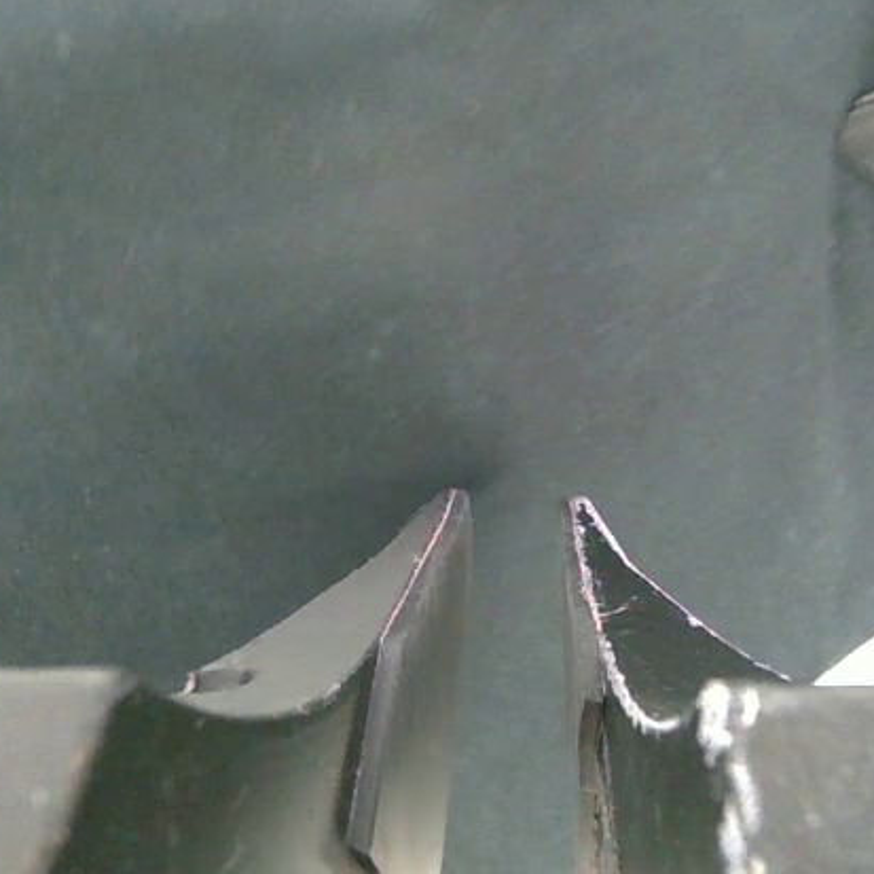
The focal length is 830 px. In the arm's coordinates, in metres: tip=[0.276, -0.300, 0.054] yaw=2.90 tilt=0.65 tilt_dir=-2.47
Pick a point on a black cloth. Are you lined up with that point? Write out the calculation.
Black cloth: at (316, 191)
Where the gripper would land if lowered straight down: (462, 452)
Offset right in the image ≈ -0.024 m
Offset up in the image ≈ 0.053 m
Image right, in the arm's axes = (cos(yaw), sin(yaw)) = (cos(2.90), sin(2.90)) = (-0.971, 0.239)
Image up, in the arm's axes = (-sin(yaw), cos(yaw)) = (-0.239, -0.971)
Move = offset right × image right + offset up × image up = -0.024 × (-0.971, 0.239) + 0.053 × (-0.239, -0.971) = (0.011, -0.057) m
Target = tip + move = (0.276, -0.300) + (0.011, -0.057) = (0.287, -0.357) m
Distance to move = √(0.011² + (-0.057)²) = 0.058 m
Lined up (within 0.02 m)? 0.058 ≥ 0.02, so no
